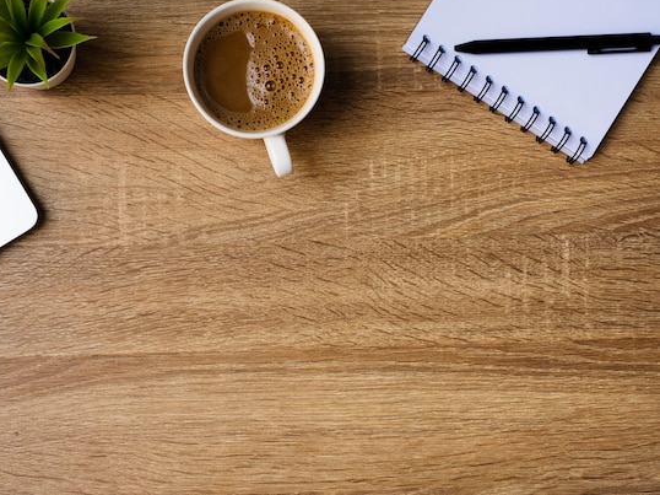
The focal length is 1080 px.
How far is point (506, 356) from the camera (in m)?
0.735
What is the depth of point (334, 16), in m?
0.734
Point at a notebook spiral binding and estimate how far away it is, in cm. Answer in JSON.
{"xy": [498, 98], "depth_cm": 73.3}
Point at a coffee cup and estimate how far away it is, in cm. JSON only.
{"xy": [254, 71], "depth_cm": 72.0}
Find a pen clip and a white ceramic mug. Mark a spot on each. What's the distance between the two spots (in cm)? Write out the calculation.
Pen clip: pixel (618, 49), depth ≈ 72.7 cm
White ceramic mug: pixel (281, 129), depth ≈ 69.4 cm
Gap in the image plane ≈ 23.3 cm
Depth gap = 72.7 − 69.4 = 3.3 cm
Total distance = √(gap in the image plane² + depth gap²) = √(23.3² + 3.3²) = 23.5 cm
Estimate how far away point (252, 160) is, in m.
0.735
